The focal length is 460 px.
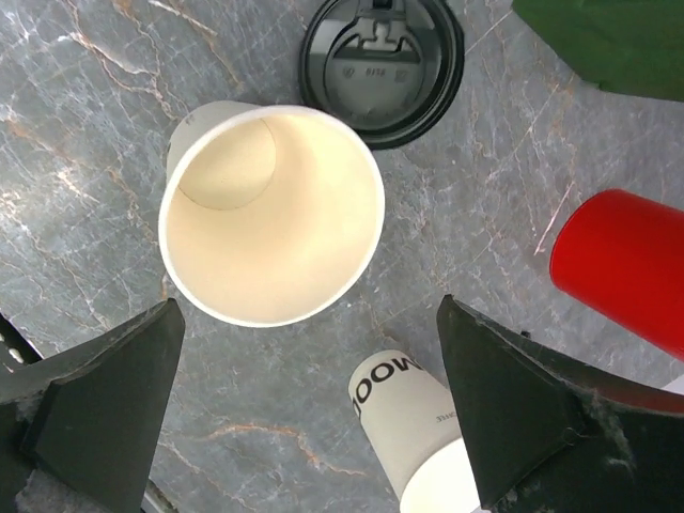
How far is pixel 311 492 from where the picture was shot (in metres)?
0.433

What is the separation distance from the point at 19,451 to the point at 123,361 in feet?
0.116

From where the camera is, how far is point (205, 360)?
0.318 metres

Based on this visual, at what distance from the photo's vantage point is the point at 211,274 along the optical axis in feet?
0.626

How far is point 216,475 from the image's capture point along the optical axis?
371 millimetres

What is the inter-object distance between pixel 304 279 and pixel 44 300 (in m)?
0.161

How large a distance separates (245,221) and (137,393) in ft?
0.520

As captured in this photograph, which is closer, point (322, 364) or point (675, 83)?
point (675, 83)

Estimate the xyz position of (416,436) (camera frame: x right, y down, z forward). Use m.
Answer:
(0.049, 0.119, 0.307)

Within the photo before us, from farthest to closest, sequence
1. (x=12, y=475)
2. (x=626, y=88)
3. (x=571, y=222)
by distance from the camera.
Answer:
1. (x=571, y=222)
2. (x=626, y=88)
3. (x=12, y=475)

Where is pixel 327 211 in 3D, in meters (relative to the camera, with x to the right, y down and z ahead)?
(-0.007, -0.021, 0.218)

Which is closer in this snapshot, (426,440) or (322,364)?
(426,440)

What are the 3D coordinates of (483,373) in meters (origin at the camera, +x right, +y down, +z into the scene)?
(0.034, 0.028, 0.113)

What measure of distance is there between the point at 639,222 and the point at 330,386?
10.99 inches

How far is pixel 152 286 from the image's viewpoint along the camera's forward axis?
0.277 meters

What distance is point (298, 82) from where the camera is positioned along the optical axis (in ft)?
0.862

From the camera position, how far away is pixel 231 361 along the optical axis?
1.076 ft

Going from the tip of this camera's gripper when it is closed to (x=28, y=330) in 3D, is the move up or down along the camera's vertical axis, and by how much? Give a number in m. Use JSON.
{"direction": "down", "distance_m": 0.026}

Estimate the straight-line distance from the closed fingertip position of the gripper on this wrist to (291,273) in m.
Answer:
0.065

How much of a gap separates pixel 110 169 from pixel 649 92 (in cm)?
34.2

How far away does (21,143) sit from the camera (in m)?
0.217

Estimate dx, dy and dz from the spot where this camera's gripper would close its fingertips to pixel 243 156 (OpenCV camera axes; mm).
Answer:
(-46, -74, 112)

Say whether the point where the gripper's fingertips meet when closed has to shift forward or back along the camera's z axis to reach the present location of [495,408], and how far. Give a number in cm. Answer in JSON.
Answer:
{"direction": "back", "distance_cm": 4.4}

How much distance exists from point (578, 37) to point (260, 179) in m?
0.217

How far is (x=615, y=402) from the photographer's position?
2.82 inches

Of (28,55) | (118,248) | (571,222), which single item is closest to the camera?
(28,55)
